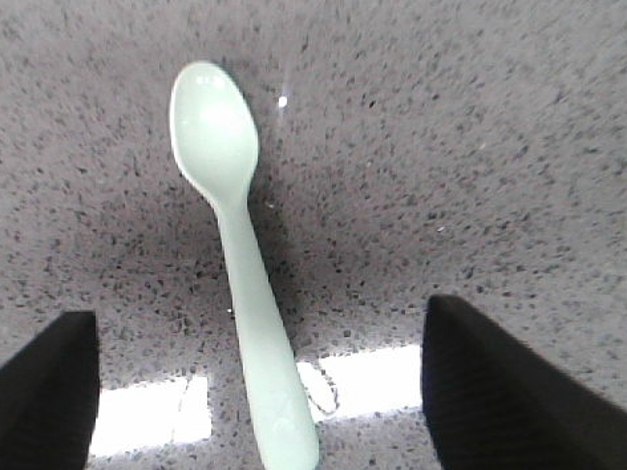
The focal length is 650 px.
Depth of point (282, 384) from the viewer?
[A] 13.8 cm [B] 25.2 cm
B
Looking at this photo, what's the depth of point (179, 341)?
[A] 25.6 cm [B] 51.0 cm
A
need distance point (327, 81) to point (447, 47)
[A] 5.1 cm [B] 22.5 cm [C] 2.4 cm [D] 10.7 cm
A
